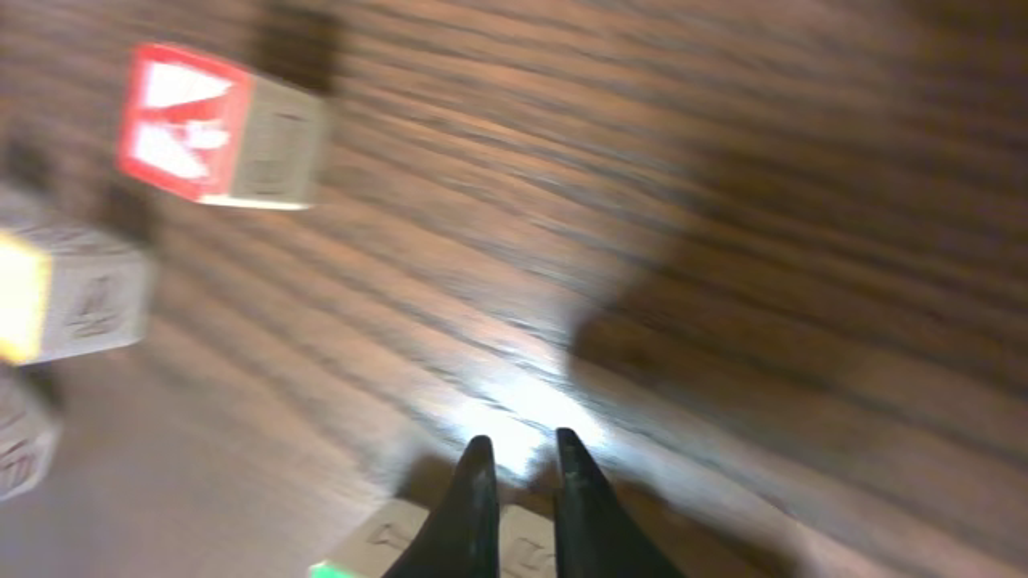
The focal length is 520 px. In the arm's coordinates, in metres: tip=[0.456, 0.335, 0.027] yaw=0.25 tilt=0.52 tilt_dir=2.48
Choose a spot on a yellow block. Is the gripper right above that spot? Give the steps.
Yellow block: pixel (26, 264)
Spot straight below the gripper: (550, 432)
Offset right in the picture ≈ -0.132 m
Offset up in the picture ≈ 0.040 m
Picture right, in the arm's axes = (cos(yaw), sin(yaw)) = (cos(0.25), sin(0.25)) = (0.969, 0.247)
Picture up, in the arm's axes = (-sin(yaw), cos(yaw)) = (-0.247, 0.969)
Move = offset right * picture right + offset up * picture up = -0.132 * (0.969, 0.247) + 0.040 * (-0.247, 0.969) = (-0.138, 0.006) m
New position = tip + move = (0.456, 0.335) + (-0.138, 0.006) = (0.318, 0.341) m
Length of the move = sqrt((-0.138)^2 + 0.006^2) = 0.138 m
Lined up (within 0.02 m)? 0.138 >= 0.02, so no
